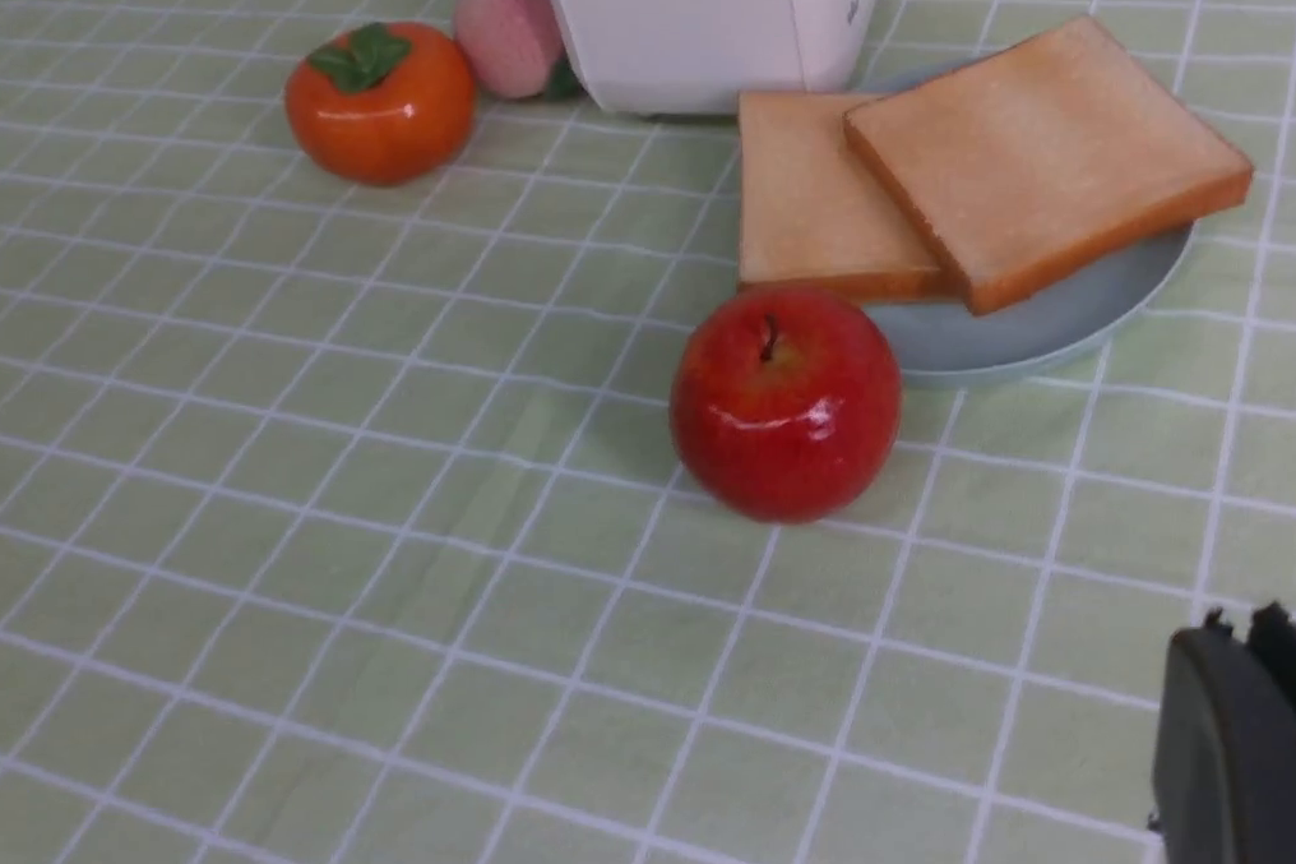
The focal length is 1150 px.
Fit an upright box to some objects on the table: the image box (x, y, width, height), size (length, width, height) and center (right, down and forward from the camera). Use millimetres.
red apple: [670, 286, 232, 237], [69, 67, 73], [51, 2, 396] mm

